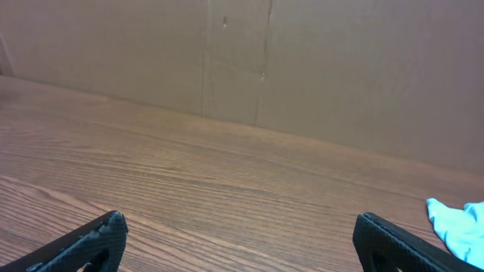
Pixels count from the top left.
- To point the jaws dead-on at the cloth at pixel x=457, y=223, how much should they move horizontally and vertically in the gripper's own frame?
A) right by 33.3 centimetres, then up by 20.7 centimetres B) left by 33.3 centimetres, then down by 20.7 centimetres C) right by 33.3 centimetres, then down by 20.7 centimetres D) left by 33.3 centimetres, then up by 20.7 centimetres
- C
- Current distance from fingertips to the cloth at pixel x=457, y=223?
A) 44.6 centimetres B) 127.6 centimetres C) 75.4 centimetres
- A
